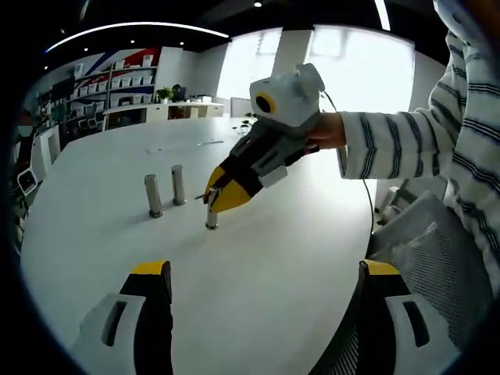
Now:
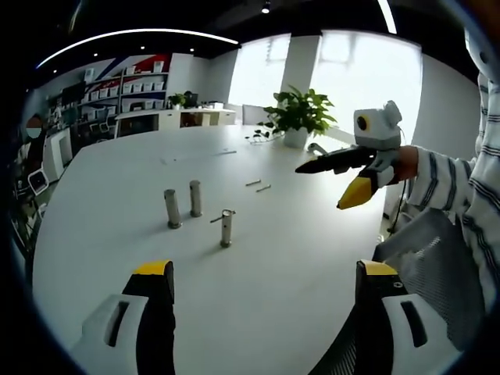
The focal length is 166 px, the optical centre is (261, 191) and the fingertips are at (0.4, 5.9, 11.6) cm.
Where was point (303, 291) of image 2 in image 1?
[296, 283]
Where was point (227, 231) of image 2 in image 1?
[213, 214]
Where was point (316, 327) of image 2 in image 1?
[313, 323]
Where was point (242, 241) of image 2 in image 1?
[229, 227]
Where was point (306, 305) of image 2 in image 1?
[300, 298]
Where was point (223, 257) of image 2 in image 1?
[209, 243]
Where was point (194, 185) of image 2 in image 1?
[176, 170]
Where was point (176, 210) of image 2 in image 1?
[157, 196]
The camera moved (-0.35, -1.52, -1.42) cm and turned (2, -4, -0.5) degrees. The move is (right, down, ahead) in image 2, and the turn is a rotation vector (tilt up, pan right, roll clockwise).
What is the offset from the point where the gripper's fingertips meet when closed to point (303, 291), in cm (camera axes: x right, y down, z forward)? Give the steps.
In image 1: (296, 283)
Lens distortion: too large to triangulate
Depth by eye ≈ 19.0 cm
Right of the camera ≈ 5.6 cm
Down from the camera ≈ 13.6 cm
From the fingertips = (right, down, depth) - fingertips = (5.6, 13.6, 19.0) - (0.4, 5.9, 11.6) = (5.2, 7.7, 7.4) cm
Between the fingers? no
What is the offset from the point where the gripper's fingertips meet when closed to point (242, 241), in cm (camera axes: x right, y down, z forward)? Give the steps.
In image 1: (229, 227)
Lens distortion: small
Corrected for the turn = (229, 227) rotated by (-2, 4, 0.5) degrees = (240, 232)
Disparity in y = 232 - 241 = -9 px, too small to triangulate
Depth by eye ≈ 25.6 cm
Right of the camera ≈ -3.1 cm
Down from the camera ≈ 8.1 cm
From the fingertips = (right, down, depth) - fingertips = (-3.1, 8.1, 25.6) - (0.4, 5.9, 11.6) = (-3.5, 2.2, 14.0) cm
Between the fingers? no
